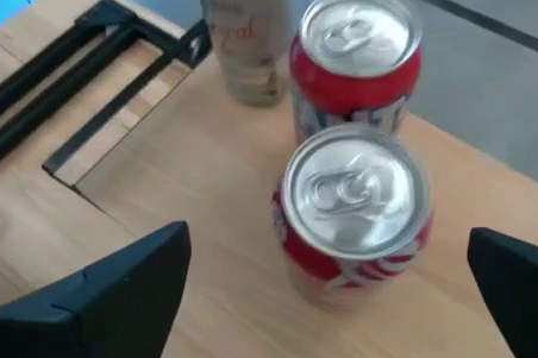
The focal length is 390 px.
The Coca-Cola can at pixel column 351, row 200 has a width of 6.5 cm.
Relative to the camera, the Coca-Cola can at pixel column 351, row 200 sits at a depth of 14.5 cm.
